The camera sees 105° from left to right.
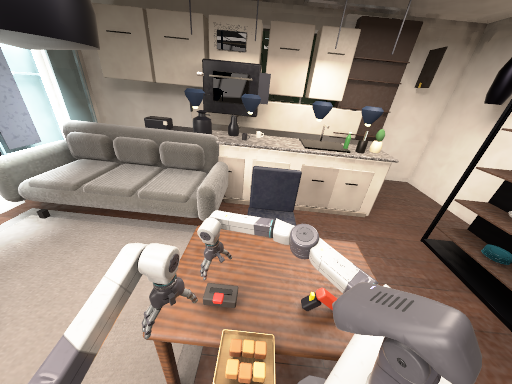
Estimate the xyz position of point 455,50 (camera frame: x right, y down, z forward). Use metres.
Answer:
(3.570, -2.532, 3.497)

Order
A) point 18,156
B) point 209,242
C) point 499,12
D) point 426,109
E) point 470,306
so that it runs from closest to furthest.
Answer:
point 209,242 < point 470,306 < point 18,156 < point 499,12 < point 426,109

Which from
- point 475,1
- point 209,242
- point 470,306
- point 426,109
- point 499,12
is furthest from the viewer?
point 426,109

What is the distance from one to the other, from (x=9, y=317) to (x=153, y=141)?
2080 millimetres

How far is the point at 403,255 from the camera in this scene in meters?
2.472

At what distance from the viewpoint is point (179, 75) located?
3.431 meters

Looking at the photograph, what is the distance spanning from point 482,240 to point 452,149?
2120 mm

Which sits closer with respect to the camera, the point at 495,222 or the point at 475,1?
the point at 495,222

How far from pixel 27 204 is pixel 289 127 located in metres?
4.189

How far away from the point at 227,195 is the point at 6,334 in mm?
2378

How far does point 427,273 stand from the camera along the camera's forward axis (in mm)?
2247

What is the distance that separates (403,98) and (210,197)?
431.5 cm

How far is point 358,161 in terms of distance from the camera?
2.764 meters

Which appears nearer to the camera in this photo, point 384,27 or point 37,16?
point 37,16

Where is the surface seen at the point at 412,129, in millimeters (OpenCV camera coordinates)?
(3331, -1330, 4159)

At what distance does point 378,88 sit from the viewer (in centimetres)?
342.0

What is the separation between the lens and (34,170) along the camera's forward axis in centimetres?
242.0

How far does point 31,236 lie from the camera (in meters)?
2.180

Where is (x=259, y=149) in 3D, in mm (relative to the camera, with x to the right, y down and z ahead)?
(50, -602, 2766)

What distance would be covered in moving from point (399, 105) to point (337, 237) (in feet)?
10.646

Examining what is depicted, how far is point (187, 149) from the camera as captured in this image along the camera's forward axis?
2.611 meters

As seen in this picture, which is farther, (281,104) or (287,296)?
(281,104)

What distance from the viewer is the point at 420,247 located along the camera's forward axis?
2638 millimetres
